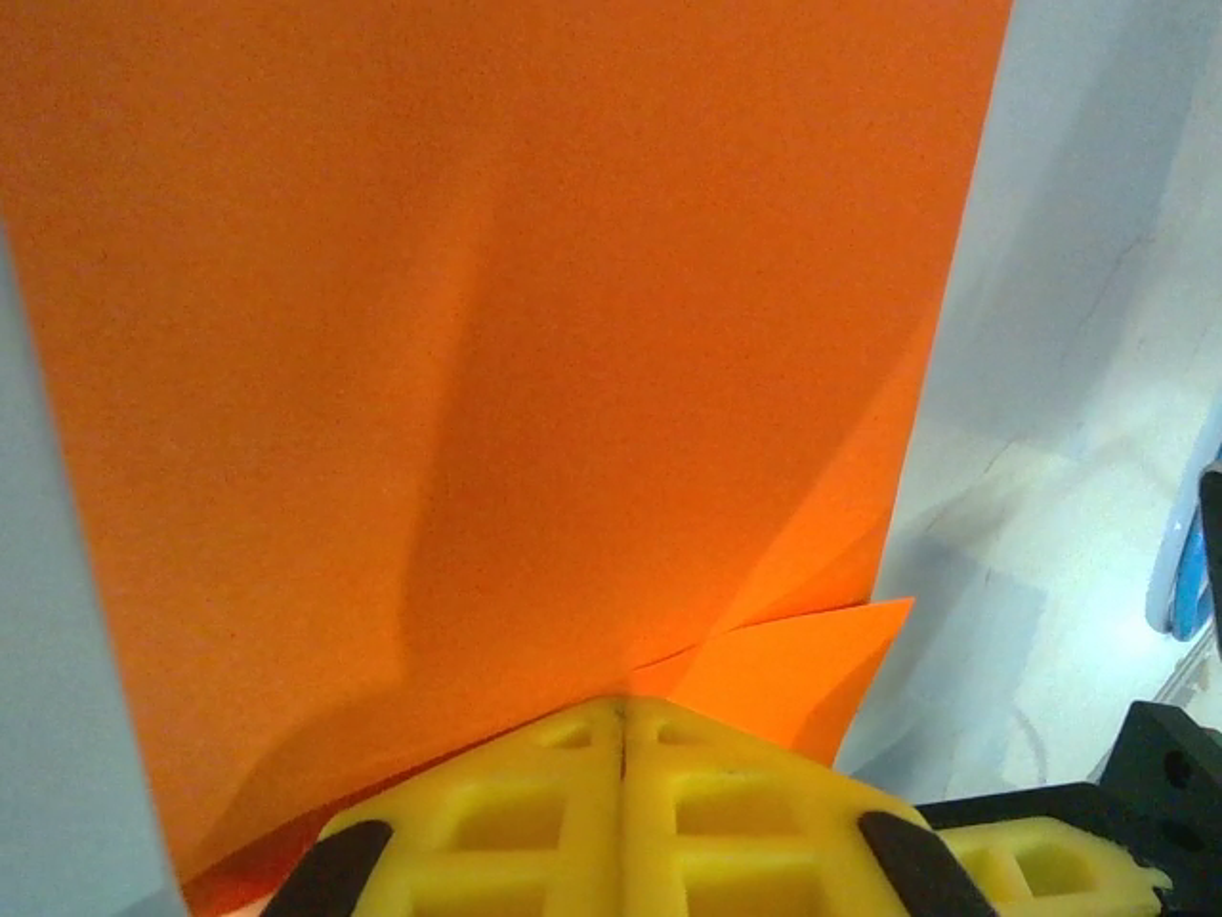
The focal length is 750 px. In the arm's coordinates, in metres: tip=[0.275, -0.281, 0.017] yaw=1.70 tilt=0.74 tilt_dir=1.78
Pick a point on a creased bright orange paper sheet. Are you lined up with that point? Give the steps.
Creased bright orange paper sheet: pixel (482, 333)
Spot straight below the gripper: (613, 728)
Error right in the image ≈ -0.015 m
Error up in the image ≈ 0.053 m
Image right, in the arm's axes = (cos(yaw), sin(yaw)) = (cos(1.70), sin(1.70)) = (-0.129, 0.992)
Image up, in the arm's axes = (-sin(yaw), cos(yaw)) = (-0.992, -0.129)
Move = error right × image right + error up × image up = -0.015 × (-0.129, 0.992) + 0.053 × (-0.992, -0.129) = (-0.051, -0.022) m
Target = tip + move = (0.275, -0.281) + (-0.051, -0.022) = (0.224, -0.303) m
Distance to move = √((-0.051)² + (-0.022)²) = 0.056 m
Lined up (within 0.02 m)? 0.056 ≥ 0.02, so no
